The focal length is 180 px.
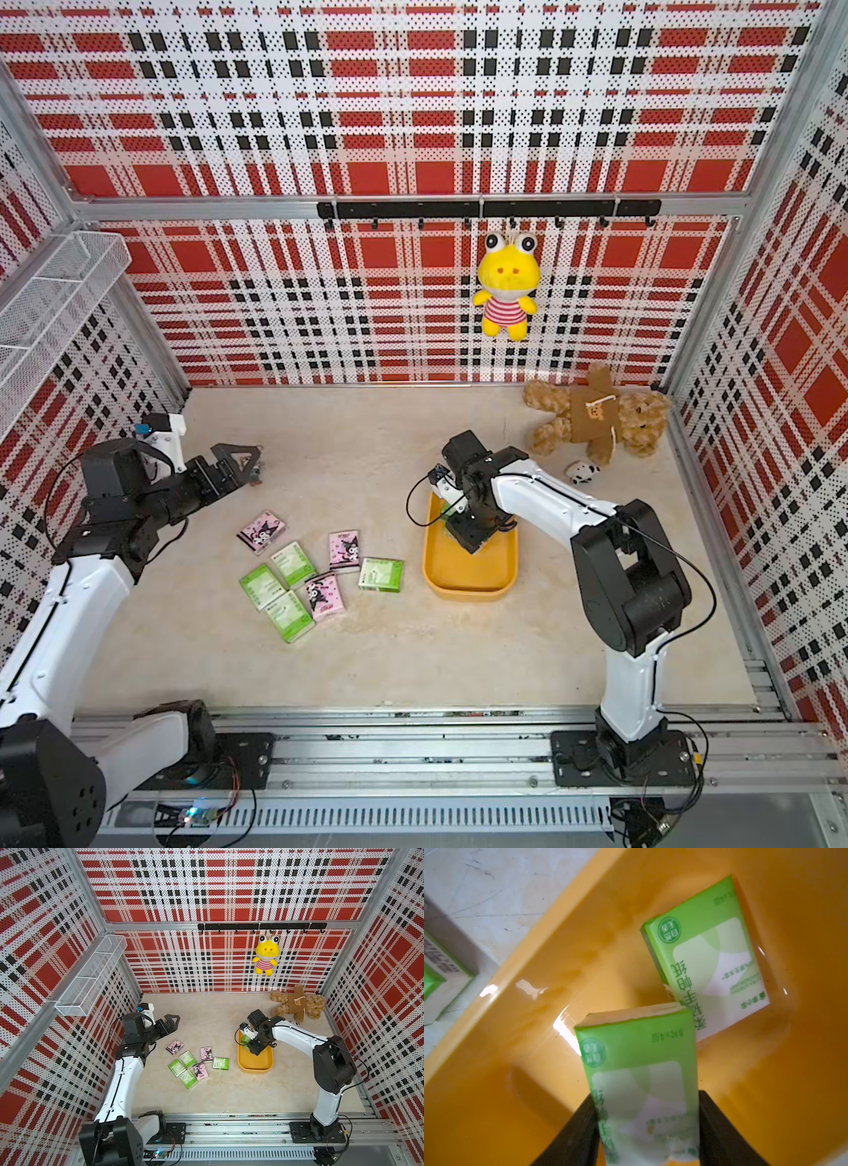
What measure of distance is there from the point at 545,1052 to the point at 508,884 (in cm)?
11.2

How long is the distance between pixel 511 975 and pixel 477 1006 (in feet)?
0.061

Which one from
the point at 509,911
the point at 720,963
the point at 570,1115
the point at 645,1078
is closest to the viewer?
the point at 645,1078

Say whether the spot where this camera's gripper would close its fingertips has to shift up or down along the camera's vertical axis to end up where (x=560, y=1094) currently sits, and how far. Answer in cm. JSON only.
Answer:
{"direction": "down", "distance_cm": 2.0}

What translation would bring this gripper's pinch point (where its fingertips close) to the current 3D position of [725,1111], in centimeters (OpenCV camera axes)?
(6.9, 3.1, 4.9)

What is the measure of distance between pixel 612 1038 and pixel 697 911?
0.078 metres

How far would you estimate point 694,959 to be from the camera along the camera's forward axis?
3.98 inches

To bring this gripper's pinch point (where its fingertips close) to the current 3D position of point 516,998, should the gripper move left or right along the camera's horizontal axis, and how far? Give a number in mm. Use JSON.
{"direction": "left", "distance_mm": 59}

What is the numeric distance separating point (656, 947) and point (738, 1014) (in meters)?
0.064

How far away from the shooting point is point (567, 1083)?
6.00 inches

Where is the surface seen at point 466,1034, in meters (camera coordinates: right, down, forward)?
(-0.069, 0.010, 0.076)

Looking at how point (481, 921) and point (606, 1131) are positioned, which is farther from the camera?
point (481, 921)

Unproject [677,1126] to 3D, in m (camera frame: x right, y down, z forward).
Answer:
(0.019, 0.051, 0.082)

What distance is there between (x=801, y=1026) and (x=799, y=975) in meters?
0.041

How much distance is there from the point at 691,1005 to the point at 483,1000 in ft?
0.325

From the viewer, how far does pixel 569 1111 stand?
15.8 centimetres

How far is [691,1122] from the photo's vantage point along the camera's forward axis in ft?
0.267

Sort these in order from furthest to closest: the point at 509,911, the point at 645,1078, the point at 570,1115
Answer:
1. the point at 570,1115
2. the point at 509,911
3. the point at 645,1078

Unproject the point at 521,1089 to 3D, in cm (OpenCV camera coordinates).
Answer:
(-9.4, 6.3, 15.2)

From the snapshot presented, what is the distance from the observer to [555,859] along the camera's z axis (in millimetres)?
117

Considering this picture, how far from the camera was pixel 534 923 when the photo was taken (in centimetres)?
12.6

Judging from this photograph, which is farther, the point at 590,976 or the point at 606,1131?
the point at 590,976

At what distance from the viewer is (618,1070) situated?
0.257 ft

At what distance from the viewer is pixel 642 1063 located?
0.255 ft

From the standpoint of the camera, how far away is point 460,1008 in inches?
5.50

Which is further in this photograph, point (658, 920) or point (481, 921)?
point (481, 921)

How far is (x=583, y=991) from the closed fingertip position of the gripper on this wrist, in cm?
8.3
